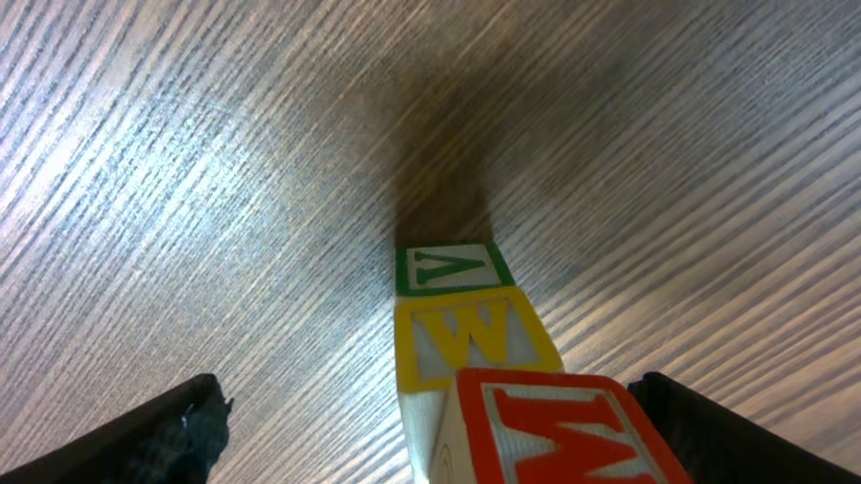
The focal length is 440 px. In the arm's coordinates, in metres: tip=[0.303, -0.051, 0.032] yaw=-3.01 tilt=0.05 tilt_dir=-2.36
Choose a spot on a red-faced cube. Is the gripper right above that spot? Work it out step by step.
Red-faced cube: pixel (540, 428)
Spot straight below the gripper: (426, 397)
Gap right in the picture ≈ 0.016 m
Gap up in the picture ≈ 0.020 m, after correcting for the viewing angle (in raw pixels, the point is below the landing spot)
Picture right, in the arm's axes = (cos(yaw), sin(yaw)) = (cos(-3.01), sin(-3.01)) = (-0.991, -0.131)
Picture up, in the arm's axes = (-sin(yaw), cos(yaw)) = (0.131, -0.991)
Move = gap right * picture right + gap up * picture up = 0.016 * (-0.991, -0.131) + 0.020 * (0.131, -0.991) = (-0.013, -0.022) m
Target = tip + move = (0.303, -0.051) + (-0.013, -0.022) = (0.290, -0.073) m
Distance to move = sqrt((-0.013)^2 + (-0.022)^2) = 0.026 m
Lined up (within 0.02 m)? 0.026 >= 0.02, so no
